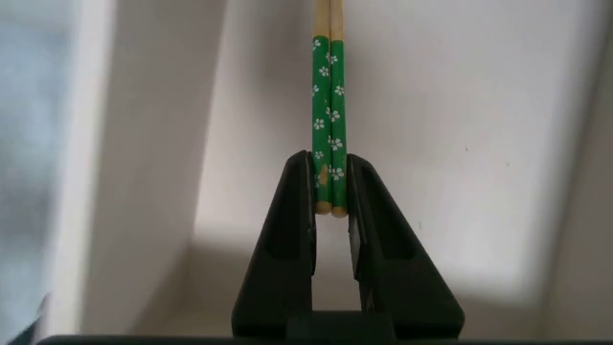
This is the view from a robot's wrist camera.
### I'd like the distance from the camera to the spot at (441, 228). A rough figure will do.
Roughly 286 mm.

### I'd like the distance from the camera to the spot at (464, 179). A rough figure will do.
Roughly 279 mm.

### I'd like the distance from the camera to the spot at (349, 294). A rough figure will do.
Roughly 293 mm.

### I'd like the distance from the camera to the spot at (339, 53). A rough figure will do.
Roughly 160 mm.

